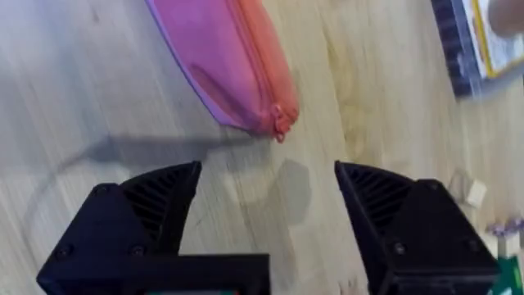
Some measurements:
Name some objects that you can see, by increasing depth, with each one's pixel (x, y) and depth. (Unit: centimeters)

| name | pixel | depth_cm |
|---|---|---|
| pink zipper pouch | [230, 52] | 20.7 |
| small beige cube | [464, 188] | 38.6 |
| small beige cube | [491, 242] | 40.1 |
| small beige cube | [509, 245] | 41.4 |
| small purple object | [496, 229] | 43.1 |

